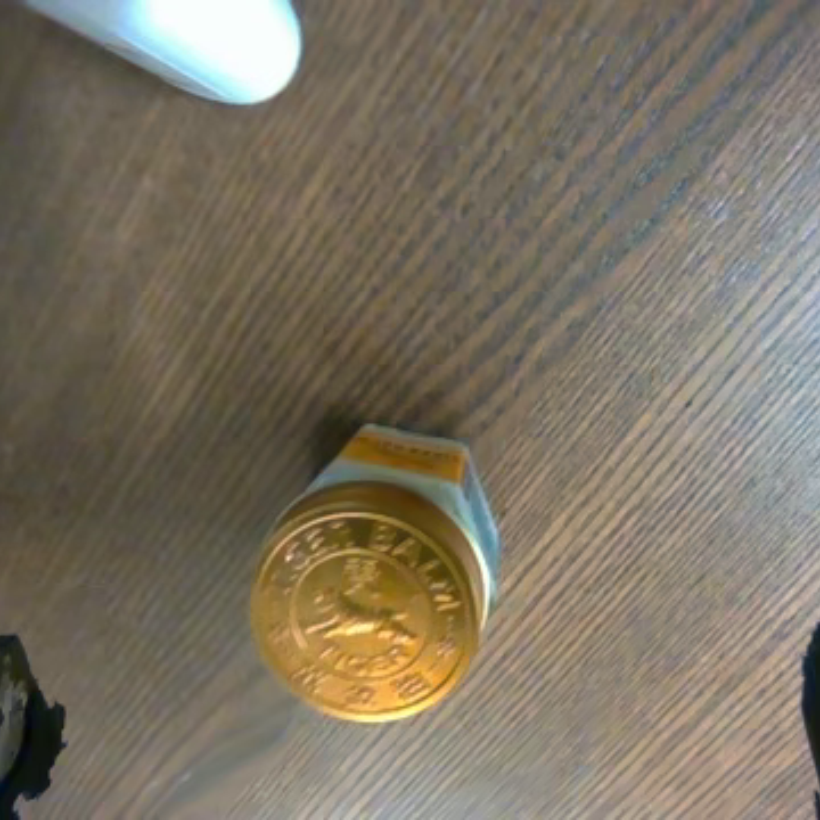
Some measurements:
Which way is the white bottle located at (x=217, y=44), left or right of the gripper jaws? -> Left, as far as I can tell.
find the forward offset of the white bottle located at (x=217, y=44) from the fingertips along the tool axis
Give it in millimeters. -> Something like 67mm.
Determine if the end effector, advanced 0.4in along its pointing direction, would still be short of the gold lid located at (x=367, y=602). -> yes
